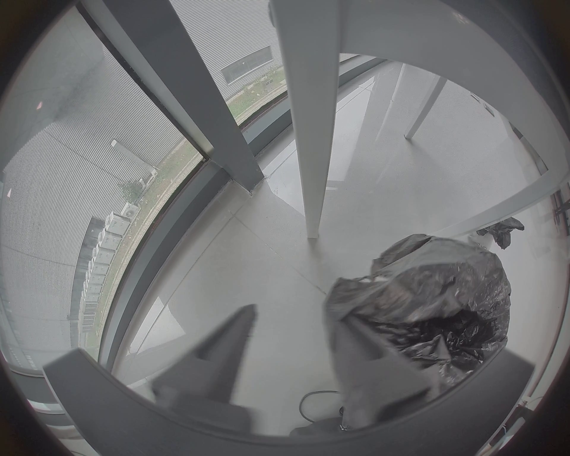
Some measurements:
<question>Compute the depth of pixel x=198, y=275 in camera coordinates.</question>
<answer>About 39.1 cm</answer>
<question>Camera-to-pixel x=178, y=324 range?</question>
<answer>About 35.9 cm</answer>
<question>Distance of pixel x=337, y=165 from the lens?</question>
<answer>About 41.2 cm</answer>
<question>Camera distance of pixel x=348, y=167?</question>
<answer>About 40.6 cm</answer>
<question>In this photo, does pixel x=296, y=337 lie less than 76 cm from the point the shot was taken from? Yes or no?</question>
<answer>Yes</answer>
<question>Say the depth of pixel x=337, y=231.</question>
<answer>About 36.6 cm</answer>
